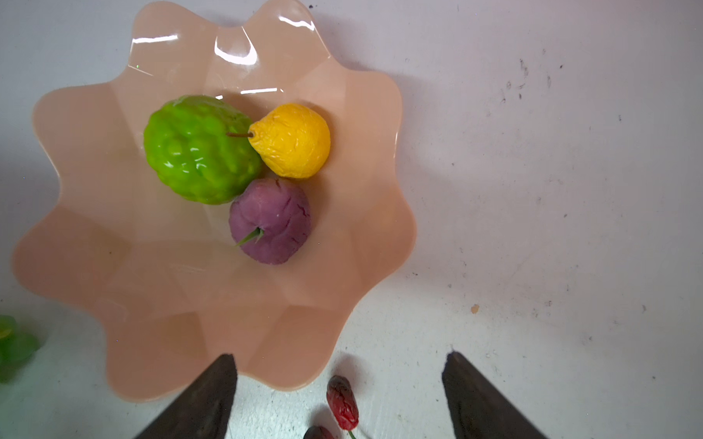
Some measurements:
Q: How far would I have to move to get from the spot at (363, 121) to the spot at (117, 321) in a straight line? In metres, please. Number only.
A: 0.206
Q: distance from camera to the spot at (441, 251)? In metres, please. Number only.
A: 0.230
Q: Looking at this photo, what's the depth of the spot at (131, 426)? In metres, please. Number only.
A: 0.195
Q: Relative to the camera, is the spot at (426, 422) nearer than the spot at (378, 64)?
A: Yes.
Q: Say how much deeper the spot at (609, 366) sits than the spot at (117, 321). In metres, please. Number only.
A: 0.061
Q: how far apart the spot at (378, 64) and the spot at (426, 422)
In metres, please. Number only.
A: 0.297
